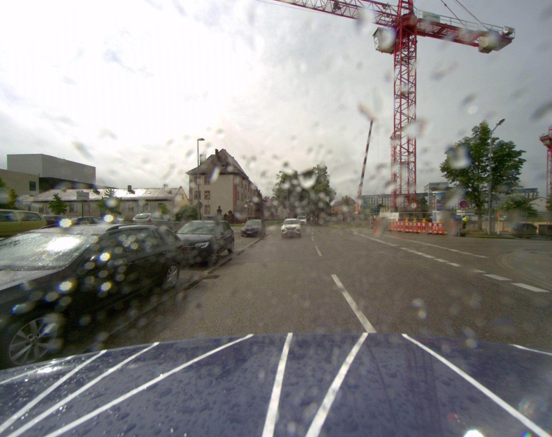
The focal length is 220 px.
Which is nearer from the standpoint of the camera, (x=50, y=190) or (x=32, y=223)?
(x=32, y=223)

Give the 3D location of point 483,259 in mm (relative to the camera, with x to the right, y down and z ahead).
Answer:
(7801, 1528, 7837)

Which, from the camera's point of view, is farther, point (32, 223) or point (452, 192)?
point (452, 192)

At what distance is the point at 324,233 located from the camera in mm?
22044

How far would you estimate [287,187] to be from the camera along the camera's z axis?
46.4 meters

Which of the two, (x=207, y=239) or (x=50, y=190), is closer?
(x=207, y=239)

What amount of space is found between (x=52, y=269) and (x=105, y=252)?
102 cm

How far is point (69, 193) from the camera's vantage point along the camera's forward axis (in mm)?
58471

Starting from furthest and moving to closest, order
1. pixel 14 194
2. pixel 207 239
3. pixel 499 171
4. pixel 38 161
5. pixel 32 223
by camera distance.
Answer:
pixel 38 161 → pixel 14 194 → pixel 499 171 → pixel 32 223 → pixel 207 239

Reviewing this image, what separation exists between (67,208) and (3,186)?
1162 inches

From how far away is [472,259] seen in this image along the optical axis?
25.8ft

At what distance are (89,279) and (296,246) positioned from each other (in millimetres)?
10527

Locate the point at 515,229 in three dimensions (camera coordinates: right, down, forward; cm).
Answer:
(2083, 100, 1797)

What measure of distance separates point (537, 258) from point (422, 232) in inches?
486

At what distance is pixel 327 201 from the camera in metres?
64.7

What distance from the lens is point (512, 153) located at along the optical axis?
1612cm

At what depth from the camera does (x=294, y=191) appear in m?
47.6

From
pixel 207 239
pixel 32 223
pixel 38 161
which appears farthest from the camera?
pixel 38 161

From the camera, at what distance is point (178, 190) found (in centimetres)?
5488

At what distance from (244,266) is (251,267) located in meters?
0.32

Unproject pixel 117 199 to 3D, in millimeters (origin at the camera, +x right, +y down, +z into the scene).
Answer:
(-33585, -4056, 50091)

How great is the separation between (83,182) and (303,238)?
3599 inches

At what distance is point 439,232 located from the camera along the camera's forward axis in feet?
61.3
